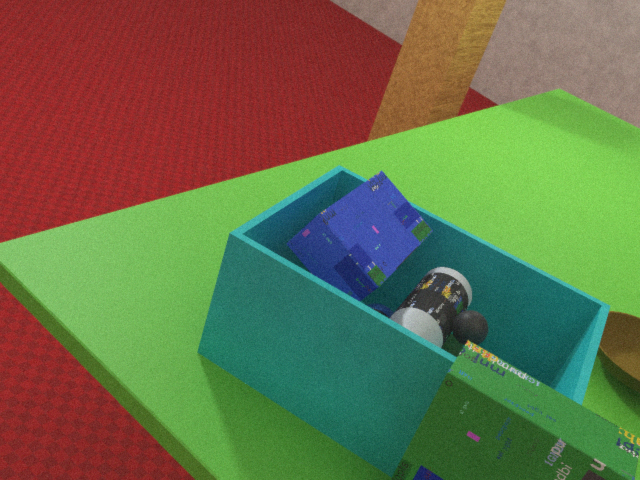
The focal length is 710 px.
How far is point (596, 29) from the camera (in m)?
4.189
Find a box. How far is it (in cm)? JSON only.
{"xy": [361, 237], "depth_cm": 77.2}
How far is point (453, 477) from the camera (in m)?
0.630
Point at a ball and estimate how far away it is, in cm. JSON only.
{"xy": [470, 327], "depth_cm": 76.6}
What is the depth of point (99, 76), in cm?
329.4
